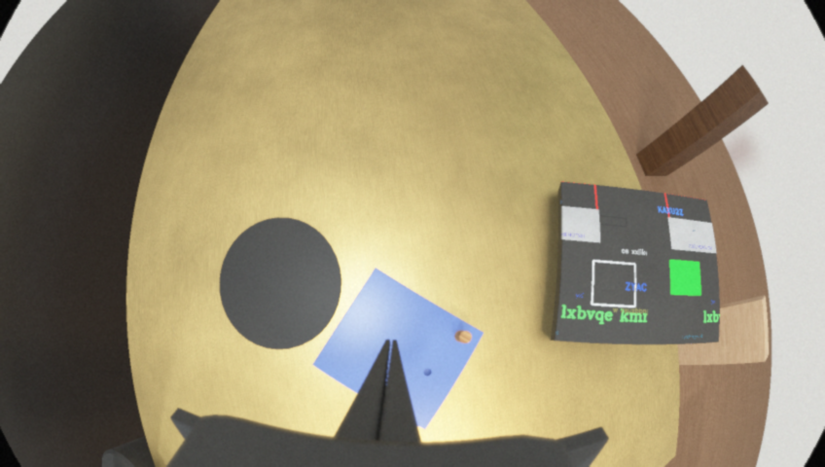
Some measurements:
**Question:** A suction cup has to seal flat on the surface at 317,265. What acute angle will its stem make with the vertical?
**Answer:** 0 degrees

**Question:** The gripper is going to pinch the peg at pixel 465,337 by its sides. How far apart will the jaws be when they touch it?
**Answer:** 0.7 cm

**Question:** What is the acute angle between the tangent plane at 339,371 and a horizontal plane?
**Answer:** 0 degrees

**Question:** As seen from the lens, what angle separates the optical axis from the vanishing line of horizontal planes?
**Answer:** 71 degrees

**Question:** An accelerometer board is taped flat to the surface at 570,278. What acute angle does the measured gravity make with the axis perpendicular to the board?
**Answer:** 24 degrees

